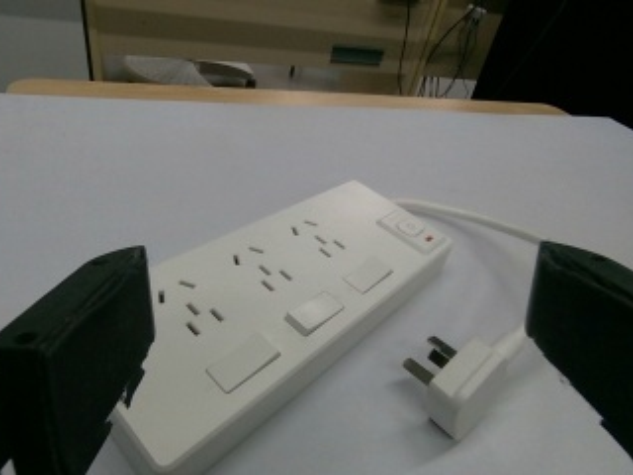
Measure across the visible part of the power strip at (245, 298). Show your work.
Physical size ≈ 8.7 cm
Edge pixels: (202, 247), (313, 379)
Size in the image = √((313 - 202)² + (379 - 247)²) = 172 px
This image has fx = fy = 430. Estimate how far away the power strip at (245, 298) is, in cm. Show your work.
Depth = focal length · physical size / size in the image = 430 · 8.7 / 172 = 21.7 cm
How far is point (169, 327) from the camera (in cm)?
18.3
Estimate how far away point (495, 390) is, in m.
0.193
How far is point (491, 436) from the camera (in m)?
0.197
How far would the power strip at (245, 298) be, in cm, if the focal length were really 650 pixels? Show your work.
Depth = focal length · physical size / size in the image = 650 · 8.7 / 172 = 32.9 cm
